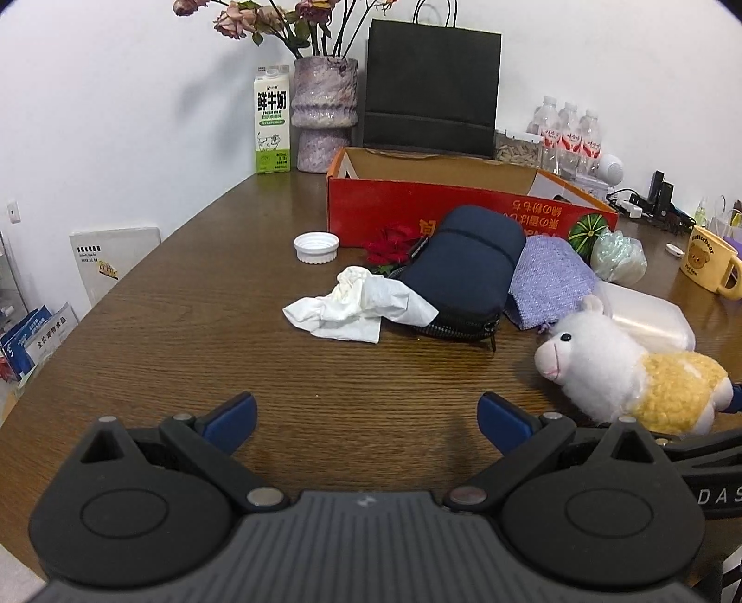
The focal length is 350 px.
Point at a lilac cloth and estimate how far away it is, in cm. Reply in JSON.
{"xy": [552, 277], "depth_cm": 26.8}
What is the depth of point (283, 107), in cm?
59.4
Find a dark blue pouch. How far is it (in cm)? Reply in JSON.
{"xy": [462, 271], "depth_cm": 22.1}
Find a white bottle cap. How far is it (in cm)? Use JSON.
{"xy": [315, 247], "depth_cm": 30.3}
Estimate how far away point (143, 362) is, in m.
0.194
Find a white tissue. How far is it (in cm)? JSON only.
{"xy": [348, 315], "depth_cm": 22.3}
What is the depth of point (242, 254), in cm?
32.8
